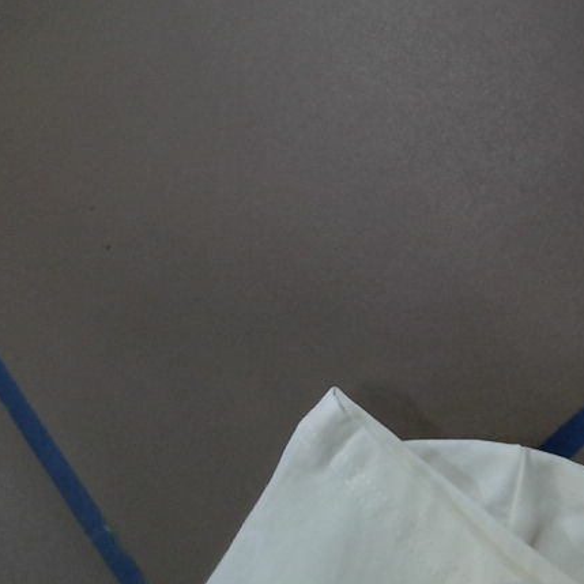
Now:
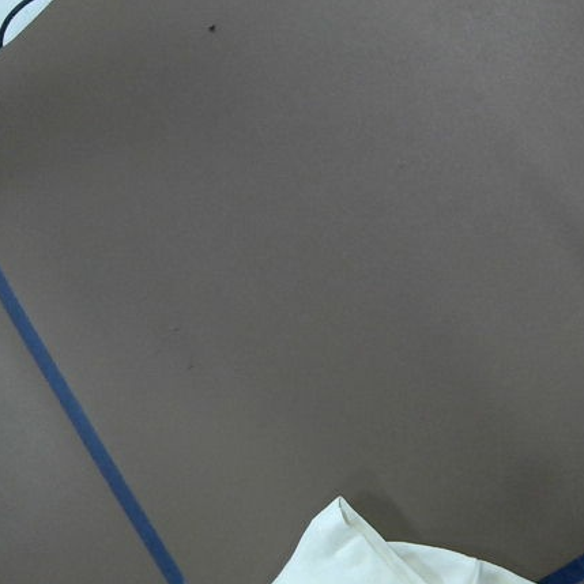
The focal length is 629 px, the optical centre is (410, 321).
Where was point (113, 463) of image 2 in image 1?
[15, 384]
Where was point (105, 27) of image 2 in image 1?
out of view
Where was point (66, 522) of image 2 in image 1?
out of view
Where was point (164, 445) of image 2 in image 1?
[77, 349]
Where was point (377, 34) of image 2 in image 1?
out of view
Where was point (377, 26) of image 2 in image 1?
out of view
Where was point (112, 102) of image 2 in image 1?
out of view
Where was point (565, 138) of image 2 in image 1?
out of view
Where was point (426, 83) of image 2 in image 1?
out of view
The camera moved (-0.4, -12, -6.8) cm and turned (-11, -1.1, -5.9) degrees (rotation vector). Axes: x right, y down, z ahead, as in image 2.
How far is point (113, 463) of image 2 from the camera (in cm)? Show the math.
Match in image 1: (15, 384)
Lens distortion: small
With the camera's turn undone = (15, 384) rotated by (11, 1.1, 5.9) degrees = (31, 223)
Disparity in y = 223 - 463 = -240 px
Pixels from centre = 223 - 321 = -98 px
Depth = (focal length · move down - pixels from centre · move ahead) / disparity = (629 · (-12) - (-98) · (-6.8)) / (-240) = (-7548 - 666.4) / (-240) = -8214.4 / (-240) = 34.2 cm
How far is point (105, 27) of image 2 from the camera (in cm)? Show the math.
Match in image 1: out of view, so can't triangulate
Estimated depth ≈ 34.1 cm
